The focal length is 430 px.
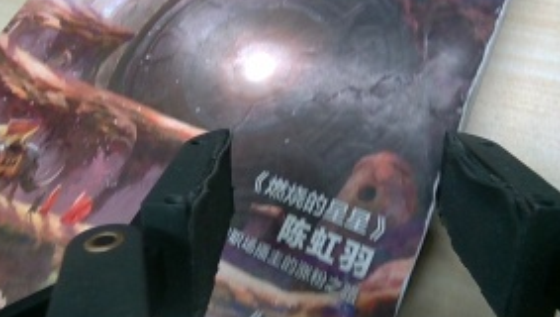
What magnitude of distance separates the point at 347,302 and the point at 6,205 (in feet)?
0.383

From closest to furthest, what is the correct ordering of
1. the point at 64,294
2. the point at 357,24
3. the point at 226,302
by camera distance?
the point at 64,294 → the point at 226,302 → the point at 357,24

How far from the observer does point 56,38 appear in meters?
0.175

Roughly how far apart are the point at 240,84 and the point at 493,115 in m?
0.079

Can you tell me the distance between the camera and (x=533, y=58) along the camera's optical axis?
124 mm

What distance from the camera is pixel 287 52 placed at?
14.3 centimetres

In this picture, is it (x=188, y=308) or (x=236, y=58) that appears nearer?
(x=188, y=308)

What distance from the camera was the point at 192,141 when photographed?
9.3cm

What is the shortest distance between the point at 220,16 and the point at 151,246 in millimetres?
109

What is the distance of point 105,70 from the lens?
161mm

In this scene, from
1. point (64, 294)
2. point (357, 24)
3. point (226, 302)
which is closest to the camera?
point (64, 294)

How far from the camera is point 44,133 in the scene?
15.6cm

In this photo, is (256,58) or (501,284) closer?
(501,284)

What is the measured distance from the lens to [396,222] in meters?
0.108

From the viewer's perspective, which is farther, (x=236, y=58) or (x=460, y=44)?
(x=236, y=58)

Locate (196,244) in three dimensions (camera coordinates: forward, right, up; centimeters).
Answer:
(7.2, -1.3, -1.4)

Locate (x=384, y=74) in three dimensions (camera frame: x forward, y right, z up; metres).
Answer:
(0.129, 0.032, 0.026)

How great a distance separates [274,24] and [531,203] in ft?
0.357

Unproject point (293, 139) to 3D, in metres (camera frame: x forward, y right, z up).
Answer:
(0.129, 0.004, 0.006)

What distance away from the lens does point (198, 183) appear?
0.076 m

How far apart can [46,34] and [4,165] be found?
0.058 metres

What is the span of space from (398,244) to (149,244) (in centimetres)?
6.4

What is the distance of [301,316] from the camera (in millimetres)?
110
